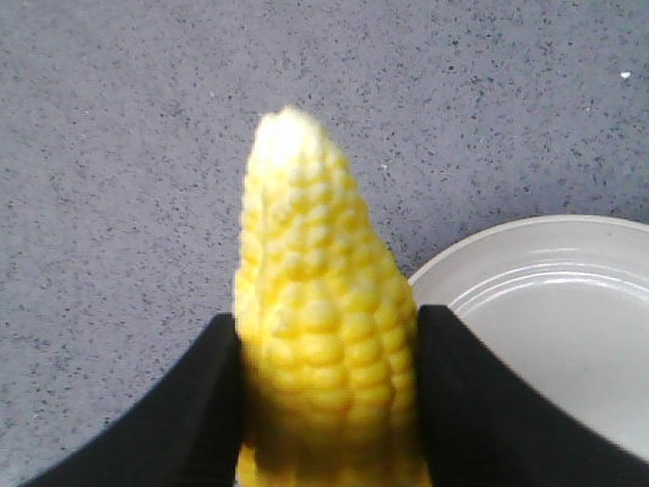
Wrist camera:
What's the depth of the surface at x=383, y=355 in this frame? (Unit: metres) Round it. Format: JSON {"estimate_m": 0.12}
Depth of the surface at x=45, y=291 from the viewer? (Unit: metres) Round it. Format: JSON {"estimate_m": 0.39}
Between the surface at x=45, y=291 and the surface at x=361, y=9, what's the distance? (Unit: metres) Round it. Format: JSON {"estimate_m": 0.27}
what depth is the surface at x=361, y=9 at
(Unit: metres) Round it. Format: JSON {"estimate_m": 0.39}
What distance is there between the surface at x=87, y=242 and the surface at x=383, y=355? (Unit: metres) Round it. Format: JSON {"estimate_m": 0.32}
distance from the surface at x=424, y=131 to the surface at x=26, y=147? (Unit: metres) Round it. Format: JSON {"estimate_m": 0.28}
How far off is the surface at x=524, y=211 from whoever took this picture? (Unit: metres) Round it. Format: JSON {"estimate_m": 0.32}
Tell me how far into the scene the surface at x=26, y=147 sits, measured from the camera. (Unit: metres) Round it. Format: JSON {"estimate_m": 0.43}
